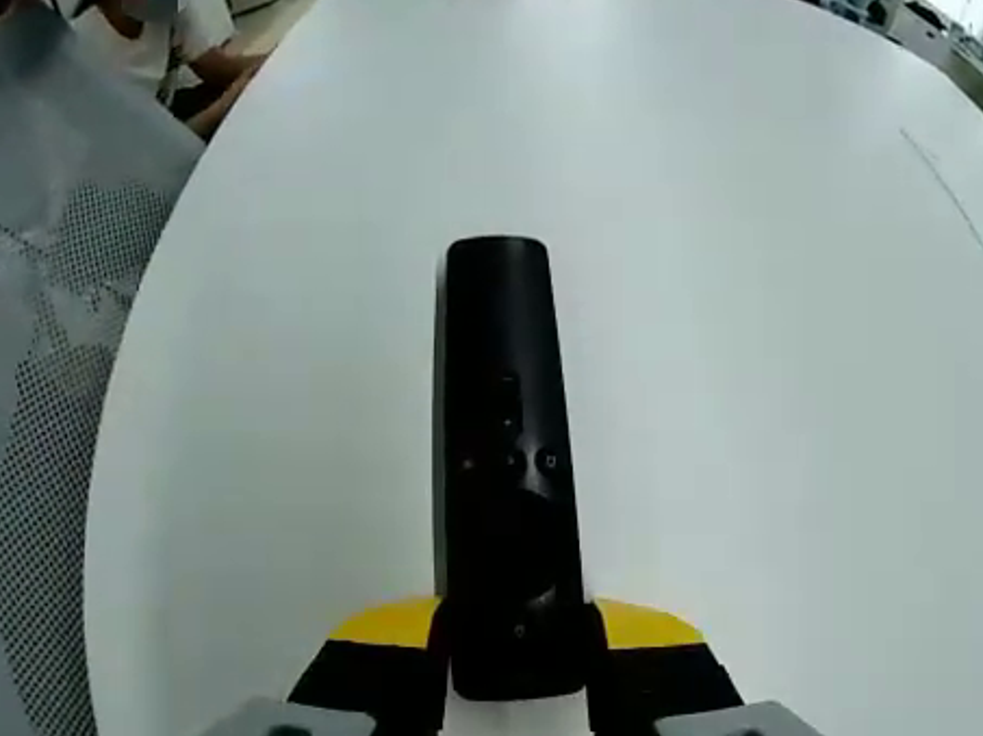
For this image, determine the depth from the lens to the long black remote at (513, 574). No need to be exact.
It's about 12 centimeters away.

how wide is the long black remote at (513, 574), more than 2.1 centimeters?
yes

